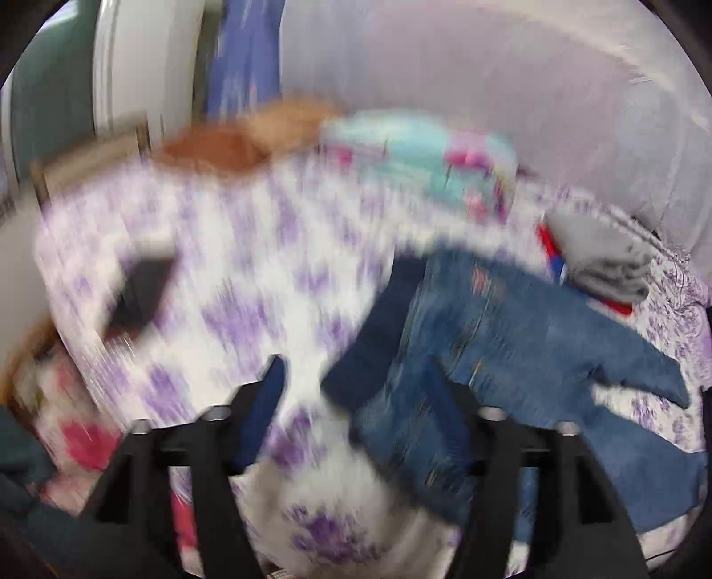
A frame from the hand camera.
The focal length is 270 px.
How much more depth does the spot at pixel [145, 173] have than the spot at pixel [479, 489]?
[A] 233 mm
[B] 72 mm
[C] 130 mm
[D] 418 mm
D

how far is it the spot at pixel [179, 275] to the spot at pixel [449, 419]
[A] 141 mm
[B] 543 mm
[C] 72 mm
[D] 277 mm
D

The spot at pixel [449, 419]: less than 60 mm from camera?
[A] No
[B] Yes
A

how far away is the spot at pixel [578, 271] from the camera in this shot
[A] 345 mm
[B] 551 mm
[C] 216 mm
A

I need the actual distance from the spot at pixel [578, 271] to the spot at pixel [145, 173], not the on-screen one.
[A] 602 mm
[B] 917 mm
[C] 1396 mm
B

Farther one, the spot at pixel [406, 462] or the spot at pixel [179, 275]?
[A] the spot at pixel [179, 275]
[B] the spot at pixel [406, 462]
A

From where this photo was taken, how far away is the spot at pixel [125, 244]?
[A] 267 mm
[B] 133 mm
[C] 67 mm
A

